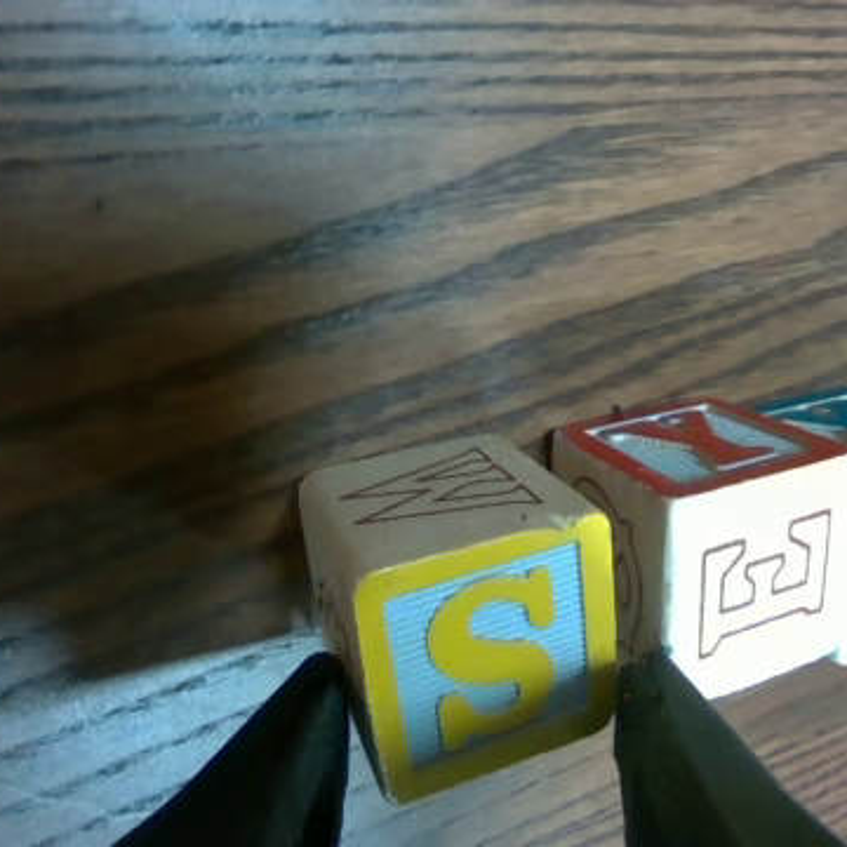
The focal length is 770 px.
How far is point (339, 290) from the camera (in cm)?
9.7
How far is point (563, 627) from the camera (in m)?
0.08
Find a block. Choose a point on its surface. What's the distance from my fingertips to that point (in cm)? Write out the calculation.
Where the fingertips would meet: pixel (468, 696), depth ≈ 9.5 cm
Block: pixel (455, 542), depth ≈ 8.1 cm
Forward = object depth − fingertip depth = 8.1 − 9.5 = -1.4 cm
Right of the fingertips ≈ -0.1 cm
Down from the fingertips ≈ -2.1 cm
Total distance = √(forward² + right² + down²) = √((-1.4)² + (-0.1)² + (-2.1)²) = 2.5 cm
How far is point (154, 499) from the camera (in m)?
0.10
